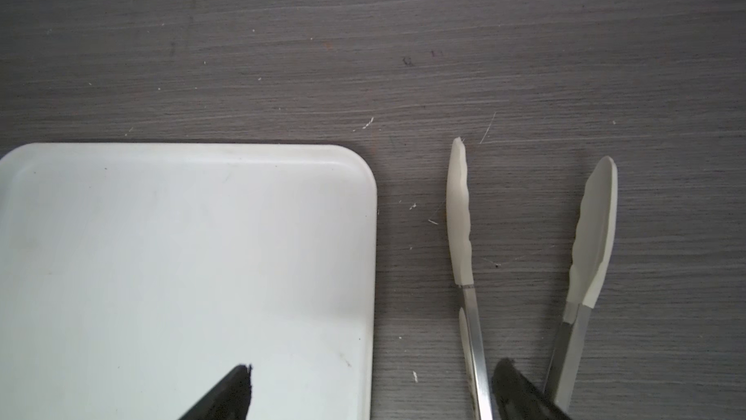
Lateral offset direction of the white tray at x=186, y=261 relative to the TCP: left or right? left
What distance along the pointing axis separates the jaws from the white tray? ~4.2 inches
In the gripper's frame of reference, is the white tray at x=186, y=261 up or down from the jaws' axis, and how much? down by 1.1 inches
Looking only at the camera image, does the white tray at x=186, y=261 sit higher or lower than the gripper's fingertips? higher
